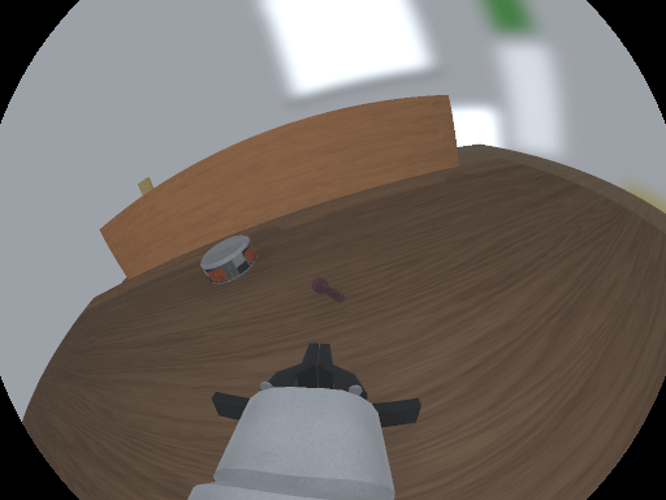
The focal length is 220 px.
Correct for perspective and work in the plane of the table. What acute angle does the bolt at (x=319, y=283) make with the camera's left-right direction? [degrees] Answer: 50 deg
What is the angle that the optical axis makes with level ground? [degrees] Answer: 30 deg
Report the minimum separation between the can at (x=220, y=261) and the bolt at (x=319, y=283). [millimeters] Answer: 124 mm
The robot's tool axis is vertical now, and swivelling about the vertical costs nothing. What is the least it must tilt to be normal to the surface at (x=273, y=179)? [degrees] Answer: 90 deg
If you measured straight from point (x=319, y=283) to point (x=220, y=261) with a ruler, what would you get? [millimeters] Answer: 147 mm
